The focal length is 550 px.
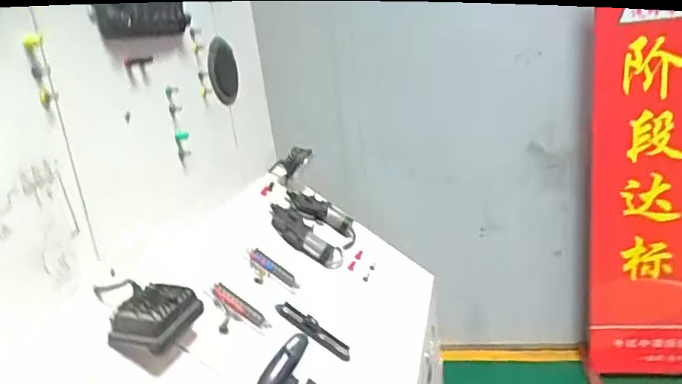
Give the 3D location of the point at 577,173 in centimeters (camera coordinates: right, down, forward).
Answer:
(97.1, -7.8, 227.8)

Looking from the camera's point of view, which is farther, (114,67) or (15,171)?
(114,67)

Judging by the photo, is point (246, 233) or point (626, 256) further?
point (626, 256)

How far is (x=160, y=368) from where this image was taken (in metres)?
0.684

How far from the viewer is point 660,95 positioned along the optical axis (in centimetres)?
198.4

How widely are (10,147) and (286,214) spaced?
0.619m

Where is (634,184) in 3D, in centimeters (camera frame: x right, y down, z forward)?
(119.7, -3.2, 226.2)

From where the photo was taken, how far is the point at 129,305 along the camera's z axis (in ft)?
2.236

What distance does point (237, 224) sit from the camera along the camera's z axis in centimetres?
103.3

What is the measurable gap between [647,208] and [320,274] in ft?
5.780

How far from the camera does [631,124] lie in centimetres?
210.2

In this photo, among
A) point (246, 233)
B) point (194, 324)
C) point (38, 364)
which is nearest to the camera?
point (38, 364)

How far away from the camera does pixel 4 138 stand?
1.882 ft

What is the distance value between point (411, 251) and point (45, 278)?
1.395 metres

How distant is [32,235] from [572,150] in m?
1.876

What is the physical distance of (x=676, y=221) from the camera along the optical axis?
2.396 meters

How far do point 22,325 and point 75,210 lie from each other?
15.5 centimetres

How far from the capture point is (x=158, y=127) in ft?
2.873

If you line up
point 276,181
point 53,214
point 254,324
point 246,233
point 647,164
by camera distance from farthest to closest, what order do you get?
point 647,164 → point 276,181 → point 246,233 → point 254,324 → point 53,214

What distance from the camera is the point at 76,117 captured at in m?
0.821

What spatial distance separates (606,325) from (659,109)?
945 mm

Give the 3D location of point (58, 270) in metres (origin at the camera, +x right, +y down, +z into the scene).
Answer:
(-0.329, 0.092, 0.644)

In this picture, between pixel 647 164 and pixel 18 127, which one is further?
pixel 647 164
